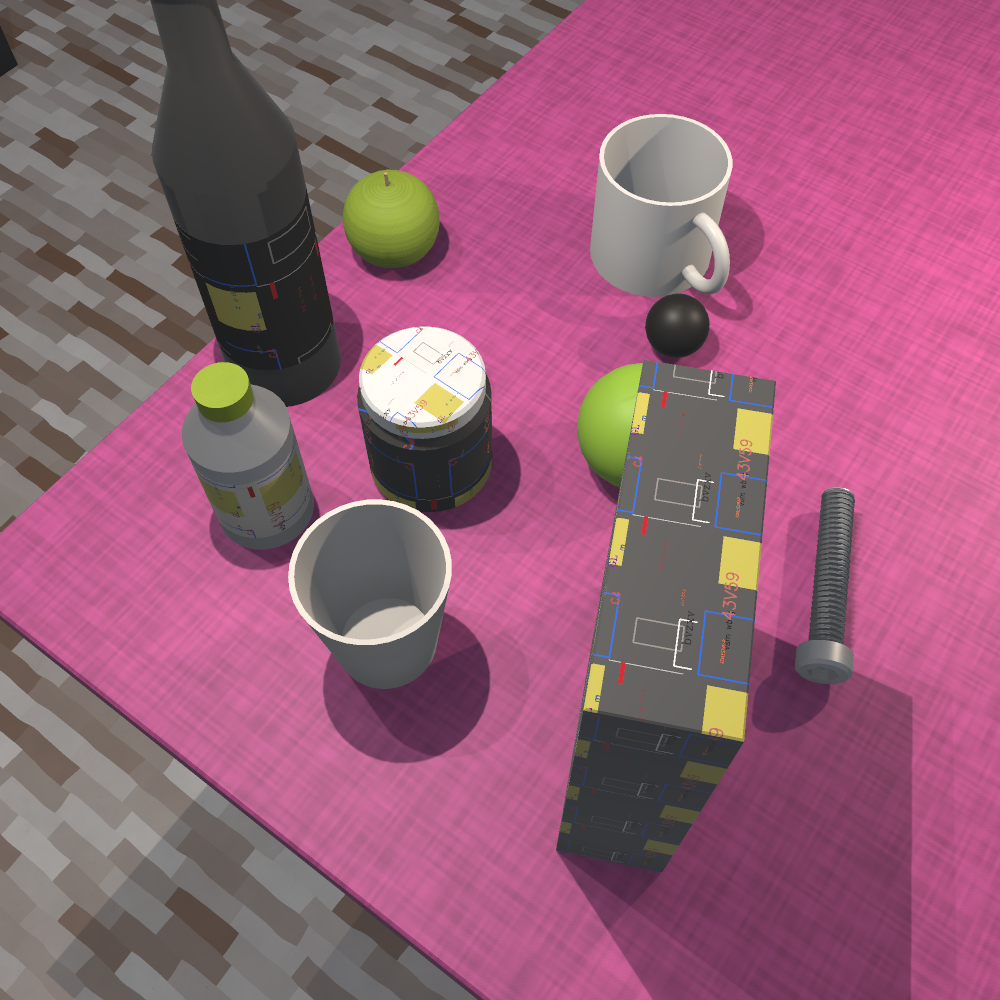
Could you check which is nearer to the camera, the ball at (677, 325) or the bottle at (247, 458)? The bottle
Could you check which is nearer to the camera, point (730, 219) or point (373, 801)? Point (373, 801)
Could you check which is nearer to the camera, the bolt at (830, 594) or the box at (672, 617)? The box
Could you check which is nearer to the camera, point (379, 439) or point (614, 546)? Point (614, 546)
Could you check which is nearer to the camera, point (62, 690) or point (321, 205)? Point (62, 690)
Tell me the distance from the camera to point (907, 386). 71.0 centimeters
Find the real distance, not the image one, between the bottle at (247, 458) and the ball at (677, 325). 29.4 centimeters
